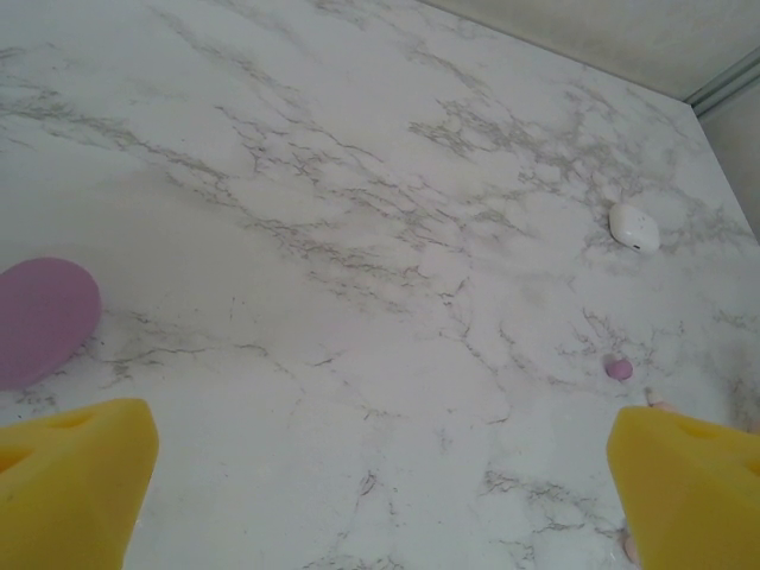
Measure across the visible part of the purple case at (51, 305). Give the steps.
Real size ~ 5.0 cm
Edges: (51, 258), (51, 373)
Size in the image = 373 - 258 = 115 px
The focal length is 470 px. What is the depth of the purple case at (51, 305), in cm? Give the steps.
Depth = focal length * real size / size in the image = 470 * 5.0 / 115 = 20.4 cm
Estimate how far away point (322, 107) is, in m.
0.349
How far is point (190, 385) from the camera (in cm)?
23.3
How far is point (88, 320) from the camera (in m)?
0.201
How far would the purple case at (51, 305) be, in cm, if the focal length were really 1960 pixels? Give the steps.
Depth = focal length * real size / size in the image = 1960 * 5.0 / 115 = 85.2 cm
